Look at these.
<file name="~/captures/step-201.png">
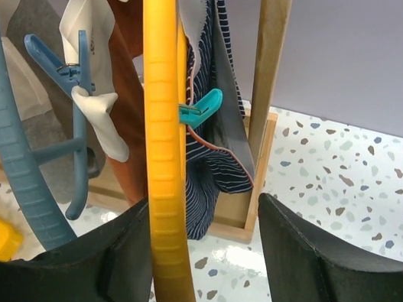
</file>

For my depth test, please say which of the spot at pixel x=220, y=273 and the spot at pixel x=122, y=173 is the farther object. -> The spot at pixel x=220, y=273.
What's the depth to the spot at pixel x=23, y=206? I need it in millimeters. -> 115 mm.
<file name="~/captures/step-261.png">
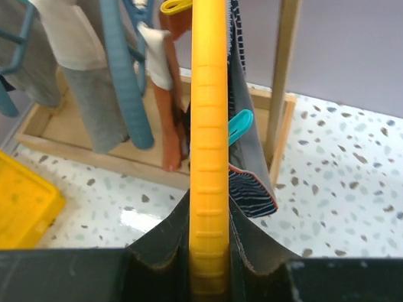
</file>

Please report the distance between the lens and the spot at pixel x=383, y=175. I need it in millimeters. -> 569 mm.
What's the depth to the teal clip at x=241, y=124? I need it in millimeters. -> 146 mm.
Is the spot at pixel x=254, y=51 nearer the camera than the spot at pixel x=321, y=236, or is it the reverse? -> The spot at pixel x=321, y=236.
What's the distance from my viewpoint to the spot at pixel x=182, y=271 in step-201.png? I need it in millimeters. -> 103 mm.
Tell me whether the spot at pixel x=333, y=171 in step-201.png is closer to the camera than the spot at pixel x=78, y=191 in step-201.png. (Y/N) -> N.
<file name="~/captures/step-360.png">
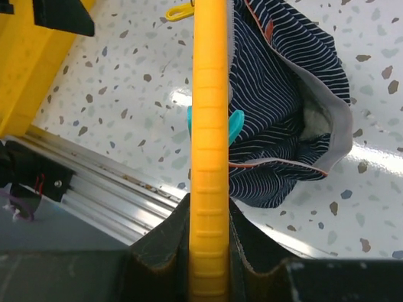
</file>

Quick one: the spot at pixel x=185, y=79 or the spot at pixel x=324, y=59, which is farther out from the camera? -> The spot at pixel x=185, y=79.
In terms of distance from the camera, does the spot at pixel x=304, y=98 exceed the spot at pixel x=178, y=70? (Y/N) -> N.
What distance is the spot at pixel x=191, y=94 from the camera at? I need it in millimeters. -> 535 mm.
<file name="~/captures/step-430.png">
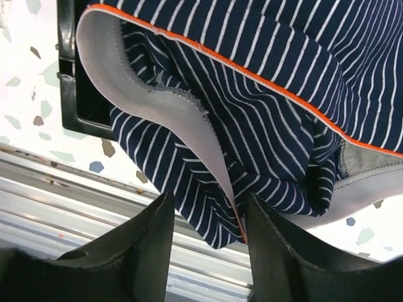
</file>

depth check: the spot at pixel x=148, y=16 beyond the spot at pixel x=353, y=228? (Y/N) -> N.
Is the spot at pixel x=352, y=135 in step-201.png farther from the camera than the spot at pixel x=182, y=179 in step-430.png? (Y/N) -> Y.
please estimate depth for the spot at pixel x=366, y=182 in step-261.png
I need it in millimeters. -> 568 mm.
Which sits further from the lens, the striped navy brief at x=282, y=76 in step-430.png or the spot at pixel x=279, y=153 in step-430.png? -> The spot at pixel x=279, y=153 in step-430.png.
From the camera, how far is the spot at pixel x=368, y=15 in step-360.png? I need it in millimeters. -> 444 mm.
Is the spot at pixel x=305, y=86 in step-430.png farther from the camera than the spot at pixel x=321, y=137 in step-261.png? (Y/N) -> N.
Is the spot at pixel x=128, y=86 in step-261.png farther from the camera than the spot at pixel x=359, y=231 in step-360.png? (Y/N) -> N.
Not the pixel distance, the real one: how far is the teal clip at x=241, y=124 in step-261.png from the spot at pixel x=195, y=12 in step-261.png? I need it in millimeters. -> 62 mm.
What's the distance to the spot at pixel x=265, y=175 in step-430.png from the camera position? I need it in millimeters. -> 150 mm.
